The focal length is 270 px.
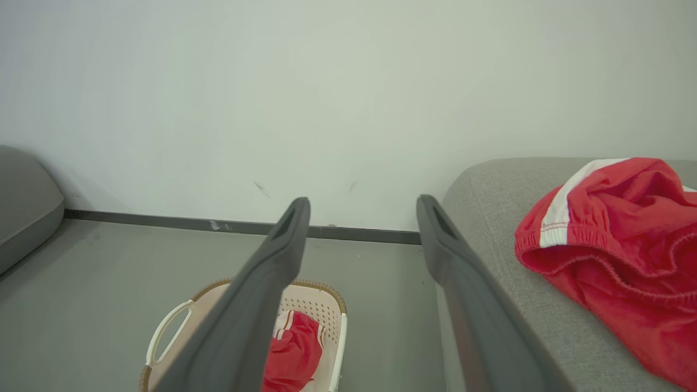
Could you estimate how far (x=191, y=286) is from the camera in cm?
69.8

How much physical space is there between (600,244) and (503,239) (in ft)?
0.401

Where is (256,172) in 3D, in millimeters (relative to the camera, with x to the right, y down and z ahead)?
(-242, -61, 710)

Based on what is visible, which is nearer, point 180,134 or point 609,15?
point 609,15

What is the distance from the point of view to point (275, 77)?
0.552m

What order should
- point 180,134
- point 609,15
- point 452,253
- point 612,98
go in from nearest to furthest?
point 452,253 → point 609,15 → point 612,98 → point 180,134

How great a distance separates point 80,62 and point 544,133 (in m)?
1.046

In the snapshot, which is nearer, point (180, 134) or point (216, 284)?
point (216, 284)

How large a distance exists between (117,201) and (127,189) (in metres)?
0.092

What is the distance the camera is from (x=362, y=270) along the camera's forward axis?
27.71 inches

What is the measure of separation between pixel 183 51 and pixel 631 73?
0.840m

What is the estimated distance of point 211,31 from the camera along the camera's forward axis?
1.708 ft

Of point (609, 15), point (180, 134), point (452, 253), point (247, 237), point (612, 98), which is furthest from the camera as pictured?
point (247, 237)

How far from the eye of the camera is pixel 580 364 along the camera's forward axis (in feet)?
0.633

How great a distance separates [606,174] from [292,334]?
0.505 meters

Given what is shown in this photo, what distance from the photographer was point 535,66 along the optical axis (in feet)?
1.498

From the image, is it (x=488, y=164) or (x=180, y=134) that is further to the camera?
(x=180, y=134)

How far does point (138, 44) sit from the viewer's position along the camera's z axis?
562 mm

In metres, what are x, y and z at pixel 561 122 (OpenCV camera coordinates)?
(0.403, -0.139, 0.501)

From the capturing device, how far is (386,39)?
18.75 inches

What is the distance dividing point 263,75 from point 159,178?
19.29 inches

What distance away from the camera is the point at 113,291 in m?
0.703

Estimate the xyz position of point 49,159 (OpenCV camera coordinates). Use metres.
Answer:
(-0.975, -0.121, 0.830)
